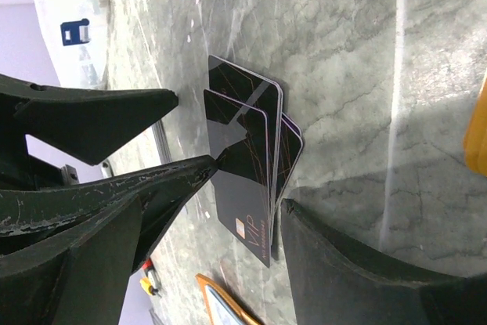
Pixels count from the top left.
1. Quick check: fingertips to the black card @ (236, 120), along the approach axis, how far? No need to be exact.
Around 4 centimeters.
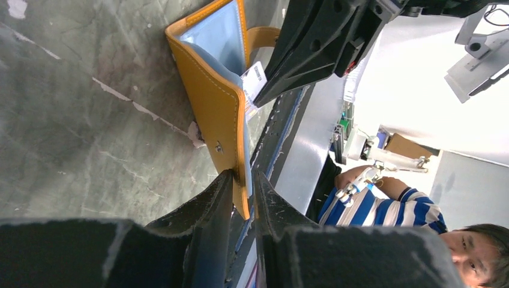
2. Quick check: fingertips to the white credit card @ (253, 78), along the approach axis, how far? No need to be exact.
Around 9 centimeters.
